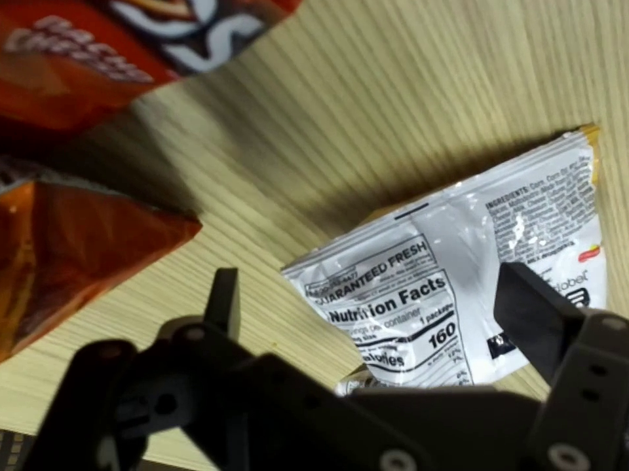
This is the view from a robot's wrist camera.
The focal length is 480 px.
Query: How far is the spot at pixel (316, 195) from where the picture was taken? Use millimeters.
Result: That's 181 mm.
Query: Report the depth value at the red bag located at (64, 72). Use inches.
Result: Its depth is about 3.5 in.
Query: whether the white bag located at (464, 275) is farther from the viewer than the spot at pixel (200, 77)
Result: Yes
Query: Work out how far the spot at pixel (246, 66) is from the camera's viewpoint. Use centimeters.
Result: It's roughly 13.6 cm from the lens.
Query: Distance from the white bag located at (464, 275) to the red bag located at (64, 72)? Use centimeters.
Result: approx 13.8 cm
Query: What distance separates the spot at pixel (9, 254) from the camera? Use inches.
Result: 4.2 in.
